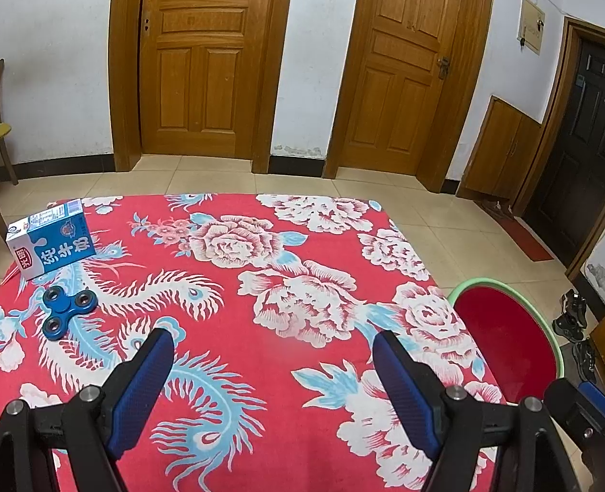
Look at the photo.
**Question:** Determine the distance from the red cloth seen at (279, 416) to the blue-and-white carton seen at (51, 239).
**Answer:** 0.307 meters

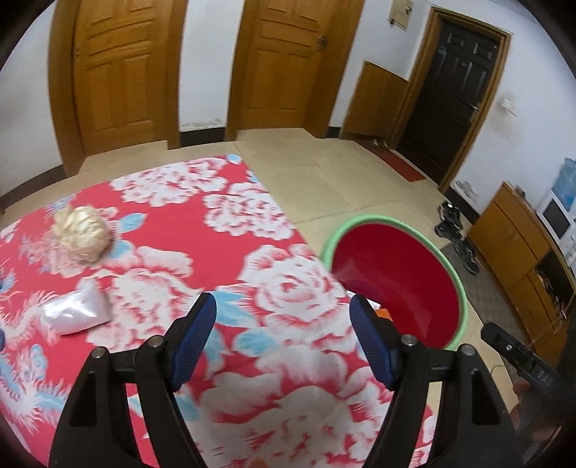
**Question:** Determine the distance from the red basin seen at (392, 277) to the red floral tablecloth seen at (173, 238).
**Answer:** 0.399 meters

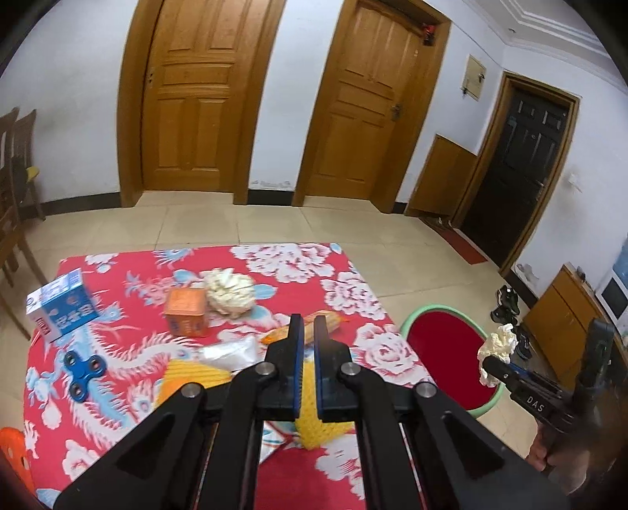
**Question:** Determine the distance from the bin seen at (448, 345) to the red flowered table seen at (306, 267).
**Answer:** 0.378 meters

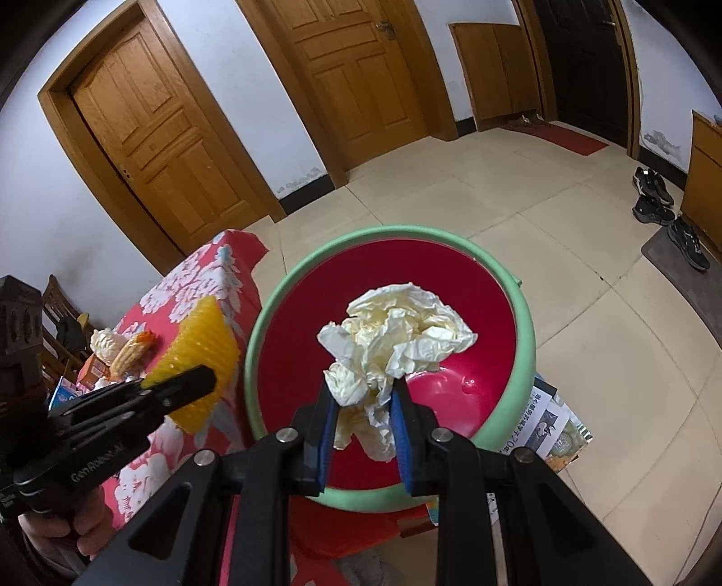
**Question:** Determine the distance from the crumpled white paper wad seen at (397, 334) to the basin seen at (526, 325).
**Answer:** 0.097 meters

